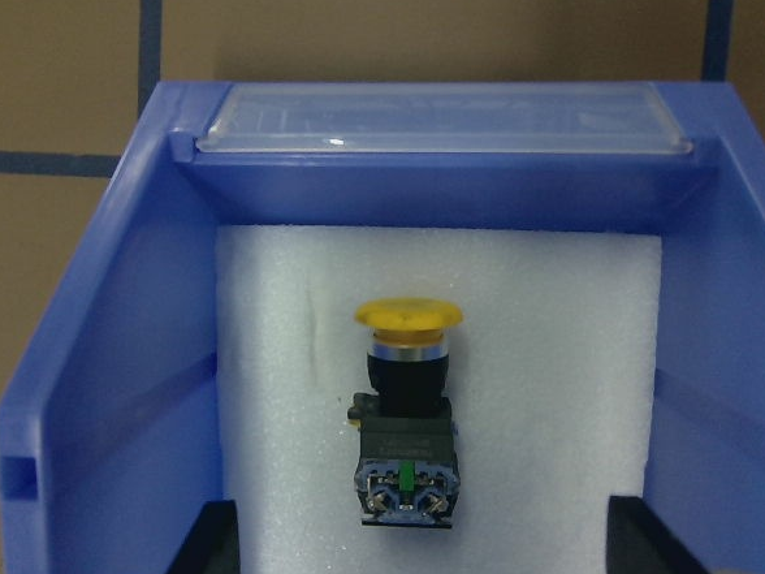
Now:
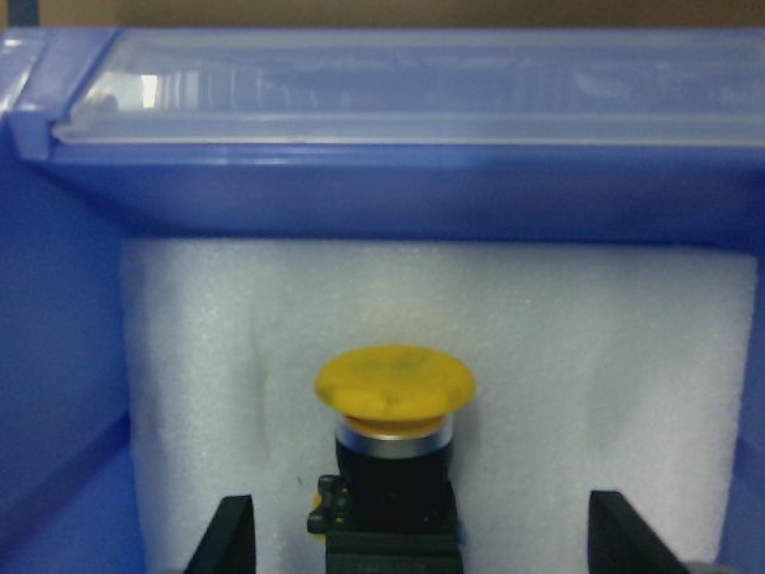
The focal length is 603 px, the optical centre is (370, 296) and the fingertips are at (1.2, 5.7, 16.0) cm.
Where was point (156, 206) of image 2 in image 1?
[249, 198]
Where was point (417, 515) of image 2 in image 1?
[424, 406]
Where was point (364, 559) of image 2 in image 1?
[387, 436]
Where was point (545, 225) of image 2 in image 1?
[512, 213]
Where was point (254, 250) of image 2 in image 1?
[311, 232]
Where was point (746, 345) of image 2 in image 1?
[657, 300]
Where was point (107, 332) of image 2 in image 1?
[205, 292]
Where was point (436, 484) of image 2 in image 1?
[437, 384]
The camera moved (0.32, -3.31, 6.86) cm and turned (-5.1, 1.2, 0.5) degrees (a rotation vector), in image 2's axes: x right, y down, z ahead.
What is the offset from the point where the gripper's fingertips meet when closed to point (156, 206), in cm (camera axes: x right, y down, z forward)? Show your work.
Same point in image 1: (249, 198)
Lens distortion: small
Without the rotation = (249, 198) rotated by (5.1, -1.2, -0.5) degrees = (232, 143)
Parallax in x = 232 - 156 = 76 px
Pixels from centre = 232 - 370 = -138 px
Depth = (focal length * move right - pixels from centre * move ahead) / parallax = (603 * 0.32 - (-138) * 6.86) / 76 = (192.96 - (-946.68)) / 76 = 1139.64 / 76 = 15.0 cm
Right of the camera = (x - centre x) * depth / focal length = (156 - 370) * 15.0 / 603 = -5.3 cm
Down from the camera = (y - centre y) * depth / focal length = (206 - 296) * 15.0 / 603 = -2.2 cm
From the fingertips = (right, down, depth) - fingertips = (-5.3, -2.2, 15.0) - (1.2, 5.7, 16.0) = (-6.5, -7.9, -1.0) cm
Between the fingers? no
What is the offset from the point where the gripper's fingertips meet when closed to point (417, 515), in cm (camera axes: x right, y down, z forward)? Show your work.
Same point in image 1: (424, 406)
Lens distortion: small
Without the rotation = (424, 406) rotated by (5.1, -1.2, -0.5) degrees = (411, 351)
Parallax in y = 351 - 515 = -164 px
Pixels from centre = 351 - 296 = 55 px
Depth = (focal length * move down - pixels from centre * move ahead) / parallax = (603 * (-3.31) - 55 * 6.86) / (-164) = (-1995.93 - 377.3) / (-164) = -2373.23 / (-164) = 14.5 cm
Right of the camera = (x - centre x) * depth / focal length = (417 - 370) * 14.5 / 603 = 1.1 cm
Down from the camera = (y - centre y) * depth / focal length = (515 - 296) * 14.5 / 603 = 5.3 cm
From the fingertips = (right, down, depth) - fingertips = (1.1, 5.3, 14.5) - (1.2, 5.7, 16.0) = (-0.1, -0.4, -1.5) cm
Between the fingers? yes
